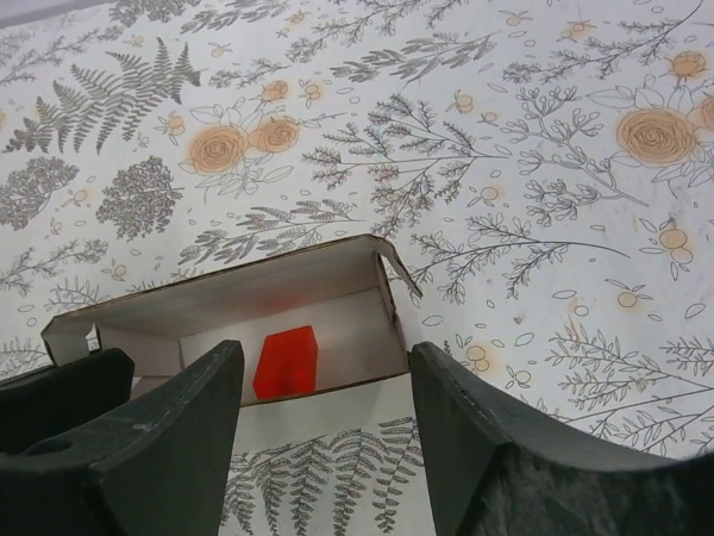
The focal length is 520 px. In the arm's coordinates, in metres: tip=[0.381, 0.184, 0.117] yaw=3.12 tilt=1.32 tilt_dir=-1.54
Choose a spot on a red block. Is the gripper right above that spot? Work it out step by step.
Red block: at (287, 366)
Spot straight below the gripper: (370, 422)
Error right in the picture: about -0.034 m
Error up in the picture: about 0.022 m
Picture right, in the arm's axes = (cos(yaw), sin(yaw)) = (cos(3.12), sin(3.12)) = (-1.000, 0.022)
Picture up, in the arm's axes = (-sin(yaw), cos(yaw)) = (-0.022, -1.000)
Move = error right * picture right + error up * picture up = -0.034 * (-1.000, 0.022) + 0.022 * (-0.022, -1.000) = (0.034, -0.023) m
Goal = tip + move = (0.381, 0.184) + (0.034, -0.023) = (0.415, 0.161) m
Length of the move = sqrt(0.034^2 + (-0.023)^2) = 0.041 m
Lined up (within 0.02 m)? 0.041 >= 0.02, so no
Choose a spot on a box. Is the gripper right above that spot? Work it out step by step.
Box: at (280, 285)
Spot straight below the gripper: (370, 422)
Error right in the picture: about -0.030 m
Error up in the picture: about 0.048 m
Picture right, in the arm's axes = (cos(yaw), sin(yaw)) = (cos(3.12), sin(3.12)) = (-1.000, 0.022)
Picture up, in the arm's axes = (-sin(yaw), cos(yaw)) = (-0.022, -1.000)
Move = error right * picture right + error up * picture up = -0.030 * (-1.000, 0.022) + 0.048 * (-0.022, -1.000) = (0.029, -0.049) m
Goal = tip + move = (0.381, 0.184) + (0.029, -0.049) = (0.410, 0.135) m
Length of the move = sqrt(0.029^2 + (-0.049)^2) = 0.057 m
Lined up (within 0.02 m)? 0.057 >= 0.02, so no
